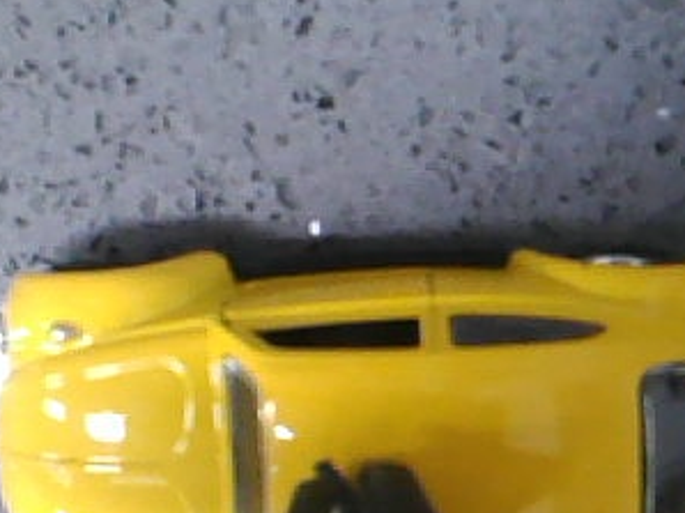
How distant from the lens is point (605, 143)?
160 millimetres

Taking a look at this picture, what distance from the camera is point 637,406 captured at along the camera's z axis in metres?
0.132

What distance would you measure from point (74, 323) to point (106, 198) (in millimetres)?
28

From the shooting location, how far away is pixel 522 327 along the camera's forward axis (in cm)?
13.3

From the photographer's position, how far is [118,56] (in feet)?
0.526

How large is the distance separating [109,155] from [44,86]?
0.013m

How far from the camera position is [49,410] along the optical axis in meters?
0.138

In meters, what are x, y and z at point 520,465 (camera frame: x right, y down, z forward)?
(0.020, 0.024, 0.128)

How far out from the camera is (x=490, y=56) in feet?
0.521

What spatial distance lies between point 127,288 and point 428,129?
49 millimetres

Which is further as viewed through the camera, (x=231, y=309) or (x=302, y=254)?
(x=302, y=254)

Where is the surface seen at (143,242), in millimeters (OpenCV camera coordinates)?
(-29, -2, 164)

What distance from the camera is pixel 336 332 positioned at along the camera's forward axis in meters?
0.136

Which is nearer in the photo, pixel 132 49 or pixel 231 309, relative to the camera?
pixel 231 309

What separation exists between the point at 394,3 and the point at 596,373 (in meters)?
0.061

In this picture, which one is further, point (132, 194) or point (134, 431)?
point (132, 194)

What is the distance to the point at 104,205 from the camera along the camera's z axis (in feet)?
0.536

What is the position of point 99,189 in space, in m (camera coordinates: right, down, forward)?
(-0.035, -0.010, 0.163)

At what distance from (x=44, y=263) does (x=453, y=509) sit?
7.3 centimetres

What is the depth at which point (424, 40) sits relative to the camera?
0.521 ft
